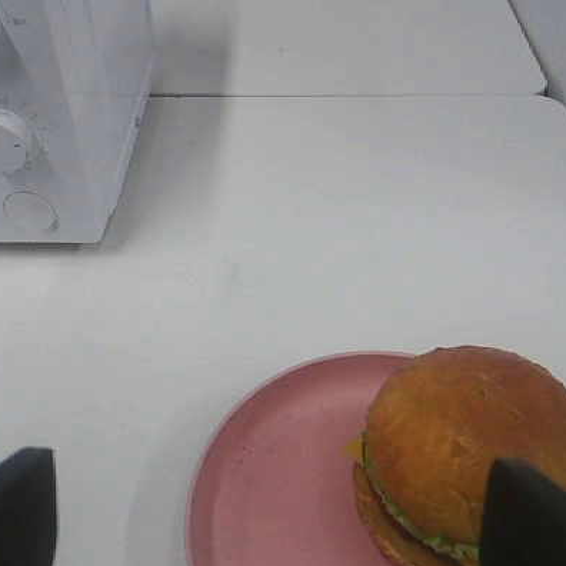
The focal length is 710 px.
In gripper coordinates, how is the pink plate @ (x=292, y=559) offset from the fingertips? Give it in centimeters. Roughly 1.1 cm to the right, 17.2 cm down and 19.3 cm forward.
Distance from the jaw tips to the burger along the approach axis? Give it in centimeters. Still 15.0 cm.
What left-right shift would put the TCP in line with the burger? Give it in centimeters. Looks like 8.3 cm to the right.
